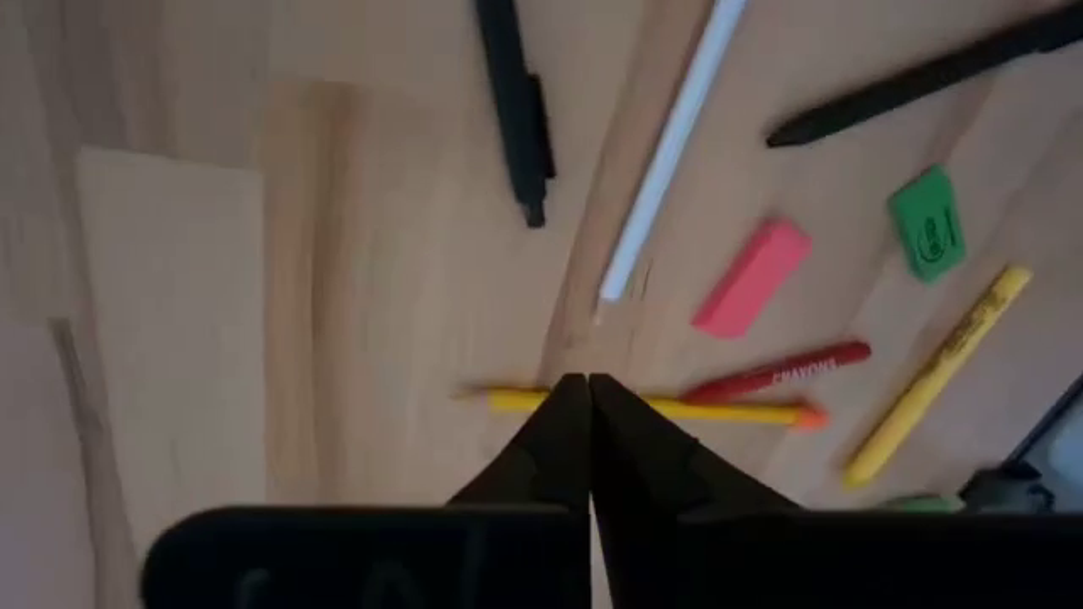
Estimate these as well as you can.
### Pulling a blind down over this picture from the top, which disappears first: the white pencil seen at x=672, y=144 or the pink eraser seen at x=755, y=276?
The white pencil.

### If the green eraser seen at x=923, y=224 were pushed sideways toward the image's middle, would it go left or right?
Left.

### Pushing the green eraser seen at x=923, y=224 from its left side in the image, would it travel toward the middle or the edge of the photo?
The edge.

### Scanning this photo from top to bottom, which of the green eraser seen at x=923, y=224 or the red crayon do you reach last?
The red crayon.

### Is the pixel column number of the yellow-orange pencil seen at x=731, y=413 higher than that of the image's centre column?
Yes.

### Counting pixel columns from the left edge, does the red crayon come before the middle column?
No.

